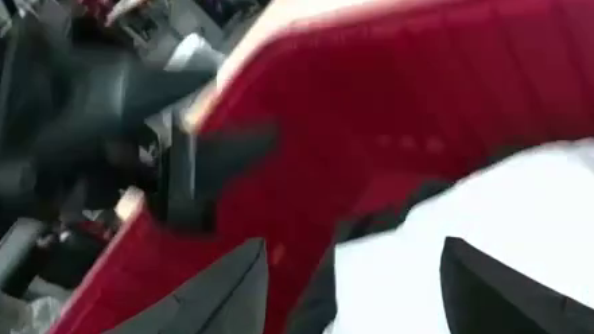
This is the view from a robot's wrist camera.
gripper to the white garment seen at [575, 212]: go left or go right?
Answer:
right
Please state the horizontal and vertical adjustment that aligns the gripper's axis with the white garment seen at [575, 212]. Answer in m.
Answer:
right: 0.135 m; down: 0.043 m
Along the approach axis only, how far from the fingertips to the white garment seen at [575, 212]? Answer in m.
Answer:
0.125 m
